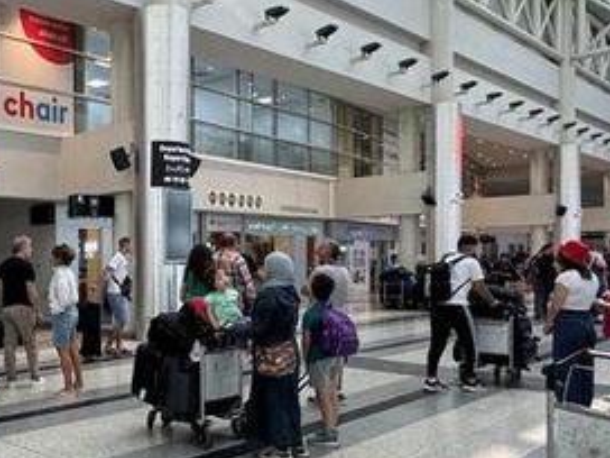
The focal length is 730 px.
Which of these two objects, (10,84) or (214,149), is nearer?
(10,84)

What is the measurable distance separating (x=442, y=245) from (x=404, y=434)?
11.8 m

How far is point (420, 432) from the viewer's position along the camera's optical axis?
19.4 feet

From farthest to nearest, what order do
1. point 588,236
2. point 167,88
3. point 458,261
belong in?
point 588,236
point 167,88
point 458,261

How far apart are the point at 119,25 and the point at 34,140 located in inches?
107

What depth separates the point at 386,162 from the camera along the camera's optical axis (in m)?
24.0

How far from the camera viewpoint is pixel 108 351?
9.73 metres

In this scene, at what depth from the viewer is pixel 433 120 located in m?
18.0

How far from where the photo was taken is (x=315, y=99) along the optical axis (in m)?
21.0

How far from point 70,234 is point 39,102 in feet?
8.76

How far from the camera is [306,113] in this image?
2049 centimetres

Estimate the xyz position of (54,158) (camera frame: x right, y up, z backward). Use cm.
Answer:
(-451, 129, -1285)

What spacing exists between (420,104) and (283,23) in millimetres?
5420

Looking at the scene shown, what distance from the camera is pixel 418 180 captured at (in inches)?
706

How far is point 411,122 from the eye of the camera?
18661mm

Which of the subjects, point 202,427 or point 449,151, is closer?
point 202,427

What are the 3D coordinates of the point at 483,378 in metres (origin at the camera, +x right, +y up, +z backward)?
(1.97, -1.70, -8.59)

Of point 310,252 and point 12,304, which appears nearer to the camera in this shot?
point 12,304

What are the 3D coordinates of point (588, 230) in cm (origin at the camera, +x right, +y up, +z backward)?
(1024, -15, -2928)

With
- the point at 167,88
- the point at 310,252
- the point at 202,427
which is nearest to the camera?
the point at 202,427

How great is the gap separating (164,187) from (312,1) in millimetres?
6025

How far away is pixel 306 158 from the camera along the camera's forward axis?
2035 cm

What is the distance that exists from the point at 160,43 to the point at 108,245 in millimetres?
4445
